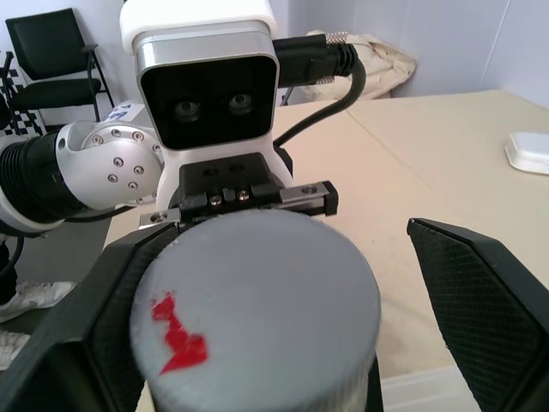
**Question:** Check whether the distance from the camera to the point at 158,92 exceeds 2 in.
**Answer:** Yes.

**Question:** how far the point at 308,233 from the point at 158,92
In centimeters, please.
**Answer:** 6

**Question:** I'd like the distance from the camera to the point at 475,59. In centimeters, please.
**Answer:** 78

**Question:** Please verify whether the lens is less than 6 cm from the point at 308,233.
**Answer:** No.

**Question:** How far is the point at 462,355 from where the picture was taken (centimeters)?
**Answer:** 7

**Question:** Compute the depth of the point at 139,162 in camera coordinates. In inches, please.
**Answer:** 8

